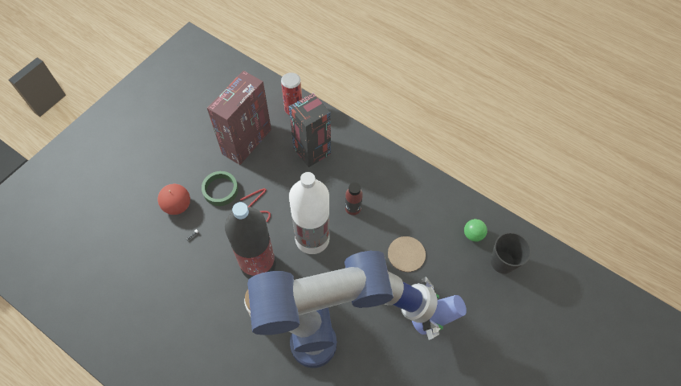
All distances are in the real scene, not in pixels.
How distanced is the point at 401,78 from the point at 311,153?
58.62 inches

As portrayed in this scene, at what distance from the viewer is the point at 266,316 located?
920mm

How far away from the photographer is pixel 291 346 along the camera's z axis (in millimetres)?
1257

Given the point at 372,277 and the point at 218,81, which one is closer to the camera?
the point at 372,277

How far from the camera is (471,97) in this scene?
9.101 ft

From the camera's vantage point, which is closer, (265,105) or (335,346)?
(335,346)

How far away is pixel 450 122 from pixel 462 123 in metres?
0.06

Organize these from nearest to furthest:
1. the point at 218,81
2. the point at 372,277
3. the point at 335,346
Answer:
1. the point at 372,277
2. the point at 335,346
3. the point at 218,81

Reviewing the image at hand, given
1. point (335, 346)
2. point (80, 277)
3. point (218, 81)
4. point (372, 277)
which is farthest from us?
point (218, 81)

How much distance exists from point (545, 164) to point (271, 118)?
1.54m

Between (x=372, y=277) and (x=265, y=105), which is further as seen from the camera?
(x=265, y=105)

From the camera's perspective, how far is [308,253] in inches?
55.08

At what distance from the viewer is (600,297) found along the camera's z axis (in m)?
1.36

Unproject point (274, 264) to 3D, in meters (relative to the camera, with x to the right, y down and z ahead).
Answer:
(-0.163, 0.175, 1.360)

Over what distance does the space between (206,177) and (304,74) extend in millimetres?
1479

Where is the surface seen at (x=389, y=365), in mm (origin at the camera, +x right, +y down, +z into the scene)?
(114, 397, 1274)

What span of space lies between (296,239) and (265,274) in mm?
413

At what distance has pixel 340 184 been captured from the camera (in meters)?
1.50

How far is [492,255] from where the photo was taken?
1358 millimetres

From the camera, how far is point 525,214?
2.47 m

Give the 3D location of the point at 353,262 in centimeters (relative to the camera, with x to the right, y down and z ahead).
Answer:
(2.6, 13.5, 107.7)

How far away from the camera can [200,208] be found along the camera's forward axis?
145.6cm

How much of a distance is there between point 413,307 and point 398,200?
1.295ft
